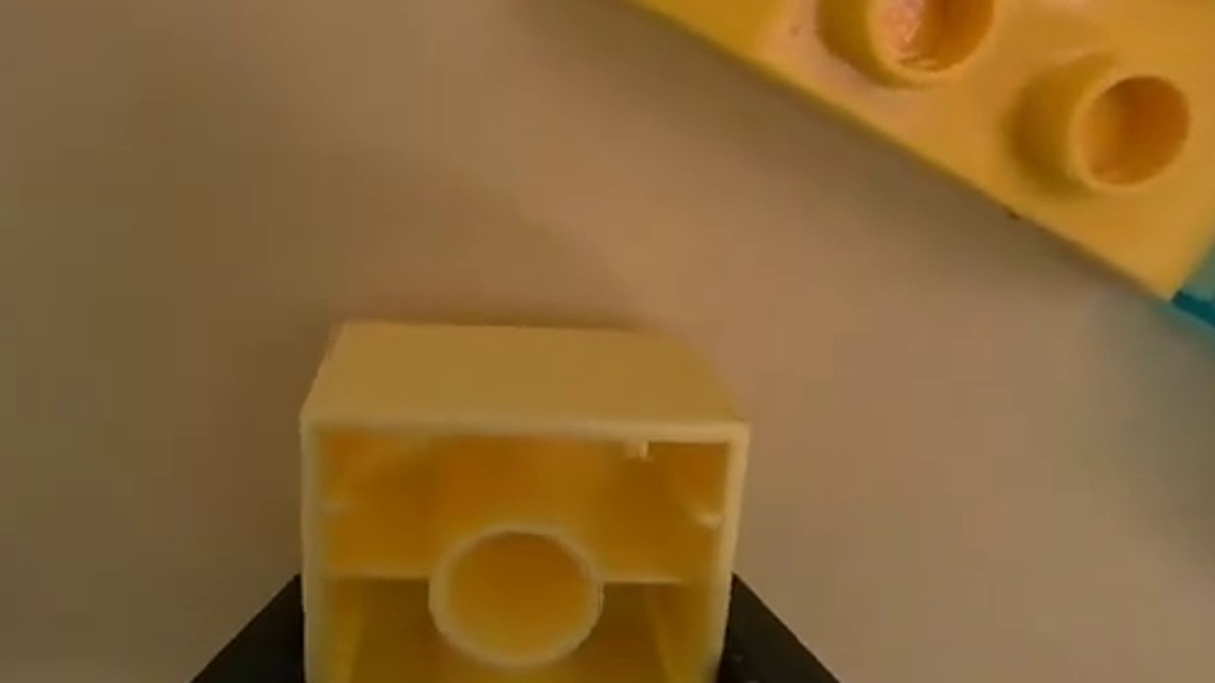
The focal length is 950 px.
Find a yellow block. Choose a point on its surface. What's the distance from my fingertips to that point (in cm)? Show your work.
Where the fingertips would meet: pixel (509, 616), depth ≈ 9.5 cm
Yellow block: pixel (523, 382), depth ≈ 7.6 cm
Ahead = object depth - fingertip depth = 7.6 - 9.5 = -1.9 cm
Right of the fingertips ≈ 0.1 cm
Down from the fingertips ≈ -2.6 cm
Distance = √(ahead² + right² + down²) = √((-1.9)² + 0.1² + (-2.6)²) = 3.2 cm
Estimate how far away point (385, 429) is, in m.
0.070
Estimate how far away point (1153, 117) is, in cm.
6.3
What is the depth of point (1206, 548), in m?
0.101
